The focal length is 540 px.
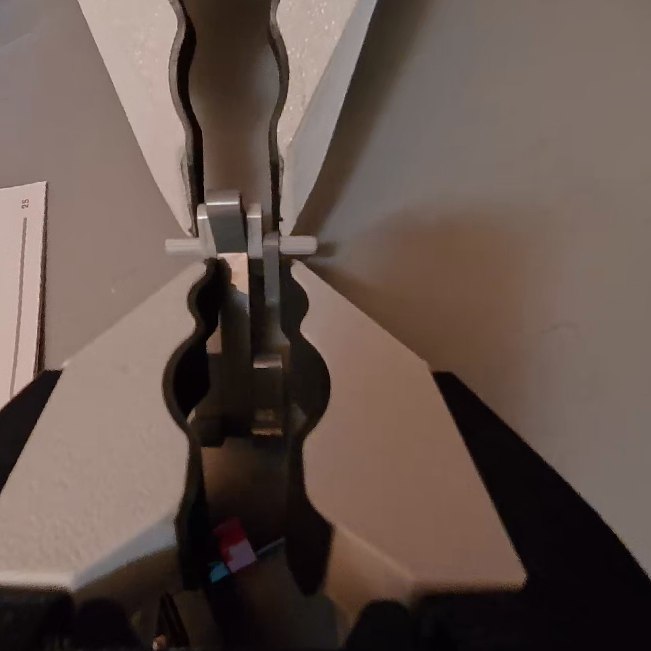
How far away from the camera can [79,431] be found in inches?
3.09

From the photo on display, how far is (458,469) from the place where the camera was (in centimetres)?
8.2

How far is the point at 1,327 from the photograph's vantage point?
164mm

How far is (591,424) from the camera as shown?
6.22 inches

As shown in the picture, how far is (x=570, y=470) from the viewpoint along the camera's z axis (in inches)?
6.10

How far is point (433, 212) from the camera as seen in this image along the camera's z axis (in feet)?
0.575

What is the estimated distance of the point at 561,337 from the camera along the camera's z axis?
0.164m

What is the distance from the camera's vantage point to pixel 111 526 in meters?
0.066

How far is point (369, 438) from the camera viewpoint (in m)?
0.085
